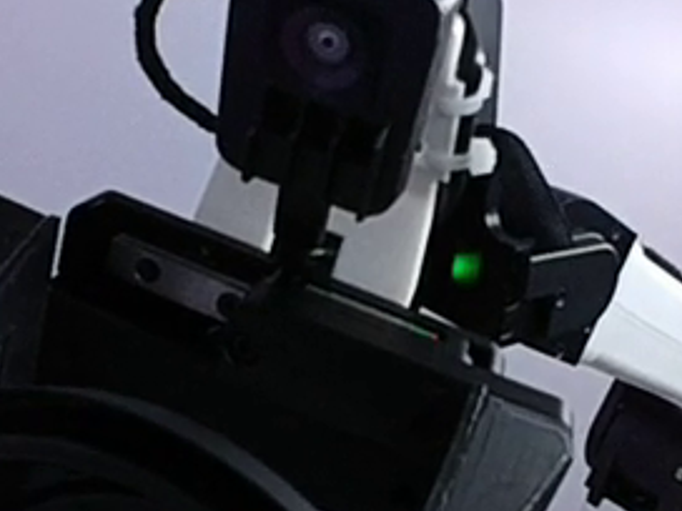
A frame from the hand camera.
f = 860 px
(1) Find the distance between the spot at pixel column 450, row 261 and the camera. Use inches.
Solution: 10.9 inches
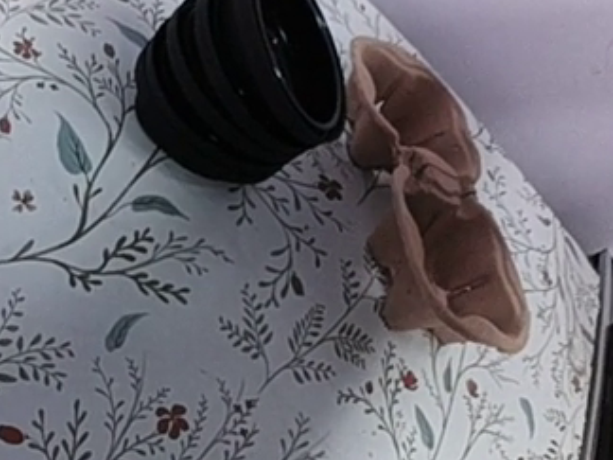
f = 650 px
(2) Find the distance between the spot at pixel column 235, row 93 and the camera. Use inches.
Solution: 9.9 inches
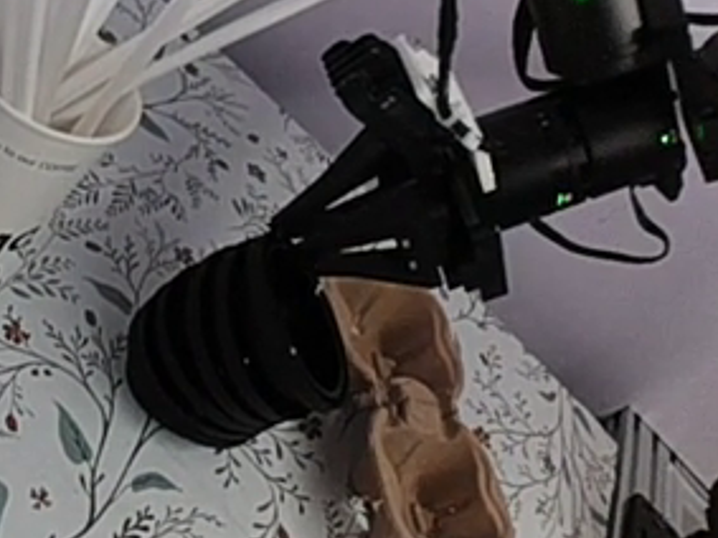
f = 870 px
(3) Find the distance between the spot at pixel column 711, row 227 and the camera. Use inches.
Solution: 27.8 inches
